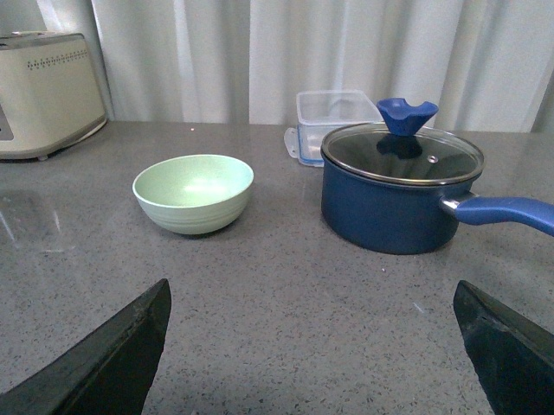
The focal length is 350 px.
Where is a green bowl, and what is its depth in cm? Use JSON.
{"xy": [193, 194], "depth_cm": 44.7}
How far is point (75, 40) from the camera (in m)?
0.627
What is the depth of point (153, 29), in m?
0.688
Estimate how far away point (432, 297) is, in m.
0.310
